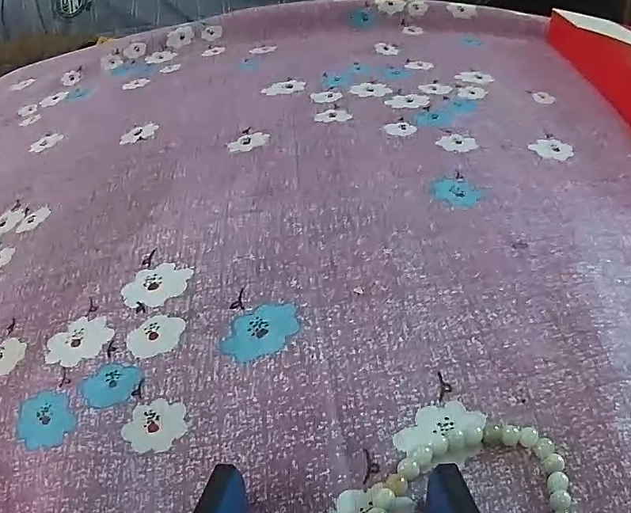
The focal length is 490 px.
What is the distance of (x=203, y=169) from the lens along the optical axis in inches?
9.32

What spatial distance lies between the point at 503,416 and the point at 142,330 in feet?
0.399

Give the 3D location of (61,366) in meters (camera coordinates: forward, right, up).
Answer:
(0.153, -0.091, -0.035)

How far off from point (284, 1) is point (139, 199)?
123.7cm

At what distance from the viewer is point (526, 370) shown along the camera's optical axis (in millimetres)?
139

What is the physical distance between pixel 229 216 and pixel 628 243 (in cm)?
17.3

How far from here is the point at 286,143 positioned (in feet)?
0.814

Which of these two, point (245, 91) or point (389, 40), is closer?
point (245, 91)

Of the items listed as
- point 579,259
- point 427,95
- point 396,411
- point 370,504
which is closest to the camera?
point 370,504

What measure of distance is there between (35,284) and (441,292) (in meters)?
0.166

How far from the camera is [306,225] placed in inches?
7.75

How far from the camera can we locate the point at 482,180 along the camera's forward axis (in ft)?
0.706

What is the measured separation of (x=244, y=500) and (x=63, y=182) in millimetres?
211

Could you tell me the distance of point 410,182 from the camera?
0.215 metres

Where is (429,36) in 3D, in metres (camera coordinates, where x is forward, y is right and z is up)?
(0.387, 0.095, 0.196)

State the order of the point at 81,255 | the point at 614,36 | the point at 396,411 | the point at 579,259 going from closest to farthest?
the point at 396,411 → the point at 579,259 → the point at 81,255 → the point at 614,36

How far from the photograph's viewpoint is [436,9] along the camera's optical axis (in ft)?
1.320

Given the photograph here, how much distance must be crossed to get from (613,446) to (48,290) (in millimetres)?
215

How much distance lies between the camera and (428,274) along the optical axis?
0.172 meters

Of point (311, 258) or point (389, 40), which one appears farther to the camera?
point (389, 40)

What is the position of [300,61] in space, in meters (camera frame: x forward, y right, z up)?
(0.343, -0.012, 0.147)

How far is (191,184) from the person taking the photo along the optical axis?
0.227 meters

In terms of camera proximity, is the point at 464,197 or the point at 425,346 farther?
the point at 464,197
